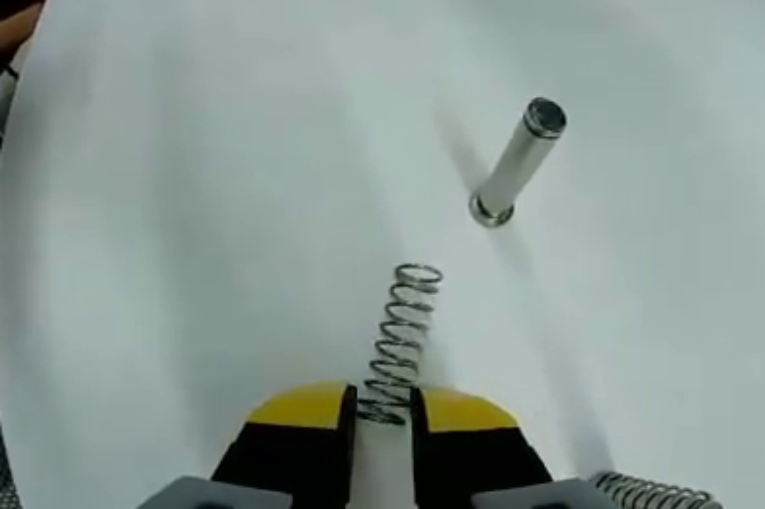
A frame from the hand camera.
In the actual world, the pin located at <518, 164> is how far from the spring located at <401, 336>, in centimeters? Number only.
6.6

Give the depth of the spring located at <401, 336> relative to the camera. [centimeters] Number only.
13.2

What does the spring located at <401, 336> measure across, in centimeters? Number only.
1.6

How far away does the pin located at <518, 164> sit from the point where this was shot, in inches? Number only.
4.5

